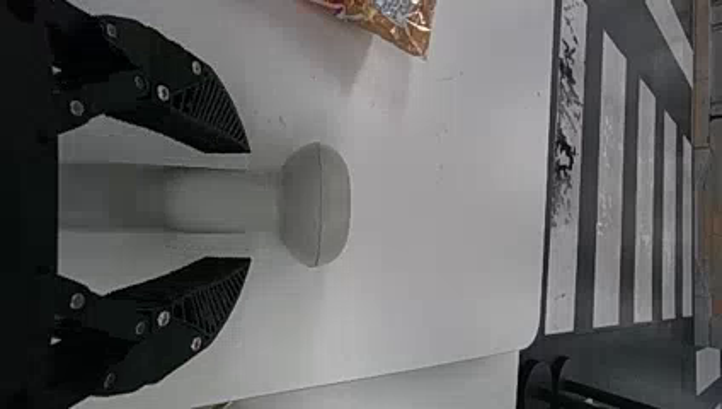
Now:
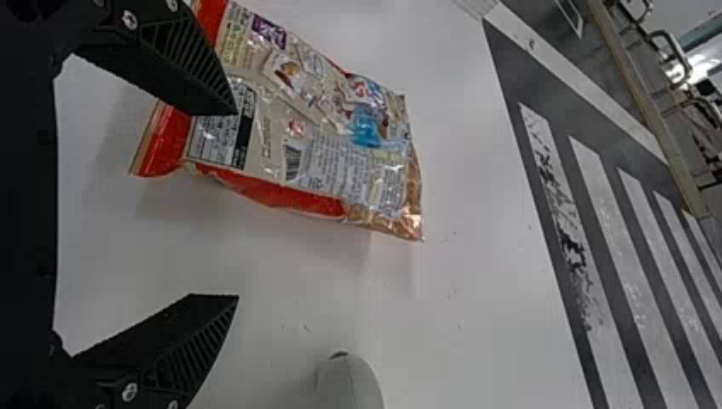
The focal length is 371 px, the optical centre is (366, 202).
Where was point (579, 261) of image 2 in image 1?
[567, 164]
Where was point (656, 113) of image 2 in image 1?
[707, 25]
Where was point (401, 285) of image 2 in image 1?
[391, 109]
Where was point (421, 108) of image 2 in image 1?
out of view
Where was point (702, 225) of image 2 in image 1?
[695, 155]
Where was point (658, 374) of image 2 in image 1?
[598, 273]
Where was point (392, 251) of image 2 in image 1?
[389, 71]
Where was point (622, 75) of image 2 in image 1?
out of view
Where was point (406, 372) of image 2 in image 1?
[379, 193]
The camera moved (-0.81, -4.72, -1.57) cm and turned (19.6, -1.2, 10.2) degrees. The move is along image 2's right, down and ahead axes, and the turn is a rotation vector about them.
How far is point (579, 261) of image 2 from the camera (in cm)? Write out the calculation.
Match in image 1: (567, 164)
Lens distortion: small
With the camera's turn undone = (567, 164) rotated by (-19.6, 1.2, -10.2) degrees = (580, 255)
Parallax in y = 255 - 261 = -6 px, too small to triangulate
Depth ~ 230.7 cm
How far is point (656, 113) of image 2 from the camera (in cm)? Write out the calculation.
Match in image 1: (707, 25)
Lens distortion: small
With the camera's turn undone = (707, 25) rotated by (-19.6, 1.2, -10.2) degrees = (658, 111)
Parallax in x = 658 - 656 = 2 px, too small to triangulate
Depth ~ 554.4 cm
